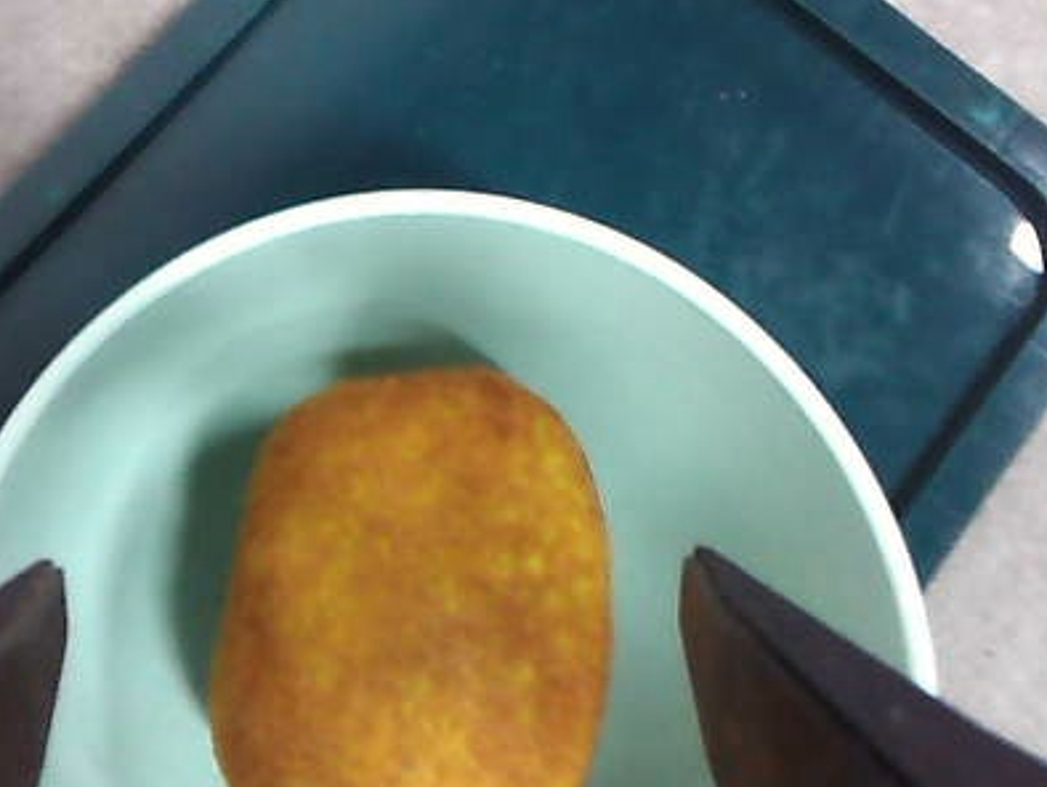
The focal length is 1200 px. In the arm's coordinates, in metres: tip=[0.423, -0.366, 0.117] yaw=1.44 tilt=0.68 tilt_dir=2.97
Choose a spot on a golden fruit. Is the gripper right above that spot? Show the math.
Golden fruit: pixel (413, 626)
Where the gripper would land: (380, 612)
Error right in the picture ≈ 0.004 m
Error up in the picture ≈ -0.001 m
Picture right, in the arm's axes = (cos(yaw), sin(yaw)) = (cos(1.44), sin(1.44)) = (0.130, 0.991)
Picture up, in the arm's axes = (-sin(yaw), cos(yaw)) = (-0.991, 0.130)
Move = error right * picture right + error up * picture up = 0.004 * (0.130, 0.991) + (-0.001) * (-0.991, 0.130) = (0.002, 0.004) m
Goal = tip + move = (0.423, -0.366) + (0.002, 0.004) = (0.425, -0.362) m
Length of the move = sqrt(0.002^2 + 0.004^2) = 0.004 m
Lined up (within 0.02 m)? 0.004 < 0.02, so yes
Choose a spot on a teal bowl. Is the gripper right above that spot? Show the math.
Teal bowl: pixel (43, 461)
Where the gripper would land: (380, 612)
Error right in the picture ≈ -0.043 m
Error up in the picture ≈ 0.019 m
Picture right, in the arm's axes = (cos(yaw), sin(yaw)) = (cos(1.44), sin(1.44)) = (0.130, 0.991)
Picture up, in the arm's axes = (-sin(yaw), cos(yaw)) = (-0.991, 0.130)
Move = error right * picture right + error up * picture up = -0.043 * (0.130, 0.991) + 0.019 * (-0.991, 0.130) = (-0.024, -0.040) m
Goal = tip + move = (0.423, -0.366) + (-0.024, -0.040) = (0.399, -0.406) m
Length of the move = sqrt((-0.024)^2 + (-0.040)^2) = 0.047 m
Lined up (within 0.02 m)? 0.047 >= 0.02, so no
